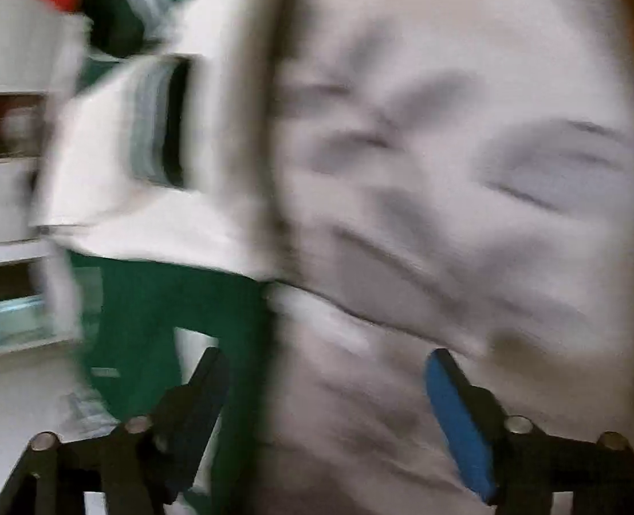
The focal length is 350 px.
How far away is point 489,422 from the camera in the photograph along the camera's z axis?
7.3 centimetres

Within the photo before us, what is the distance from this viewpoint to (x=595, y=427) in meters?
0.113

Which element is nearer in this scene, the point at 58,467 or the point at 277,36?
the point at 58,467

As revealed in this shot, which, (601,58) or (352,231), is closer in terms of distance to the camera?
(601,58)

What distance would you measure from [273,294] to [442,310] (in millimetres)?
103

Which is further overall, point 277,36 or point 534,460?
point 277,36

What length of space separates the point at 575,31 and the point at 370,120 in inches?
4.26

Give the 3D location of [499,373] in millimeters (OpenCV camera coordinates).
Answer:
(85, 54, 144)

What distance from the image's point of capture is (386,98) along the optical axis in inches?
6.20

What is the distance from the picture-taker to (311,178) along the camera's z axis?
7.65 inches

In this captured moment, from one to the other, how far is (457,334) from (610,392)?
83 millimetres

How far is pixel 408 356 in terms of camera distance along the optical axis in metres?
0.173

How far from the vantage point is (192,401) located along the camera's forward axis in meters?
0.086

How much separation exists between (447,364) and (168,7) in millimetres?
304

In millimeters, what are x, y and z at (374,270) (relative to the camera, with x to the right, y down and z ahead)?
(29, 6, 178)

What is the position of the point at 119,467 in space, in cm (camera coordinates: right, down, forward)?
(-4.4, 4.6, 6.0)

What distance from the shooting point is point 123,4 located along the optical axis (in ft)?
0.781

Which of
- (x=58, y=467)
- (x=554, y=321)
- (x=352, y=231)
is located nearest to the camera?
(x=58, y=467)

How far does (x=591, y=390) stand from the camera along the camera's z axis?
115 mm

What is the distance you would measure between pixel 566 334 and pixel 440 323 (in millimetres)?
61

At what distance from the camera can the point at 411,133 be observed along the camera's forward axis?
0.153 meters

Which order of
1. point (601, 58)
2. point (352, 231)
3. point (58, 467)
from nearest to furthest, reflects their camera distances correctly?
point (58, 467), point (601, 58), point (352, 231)

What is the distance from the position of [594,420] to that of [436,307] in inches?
3.92
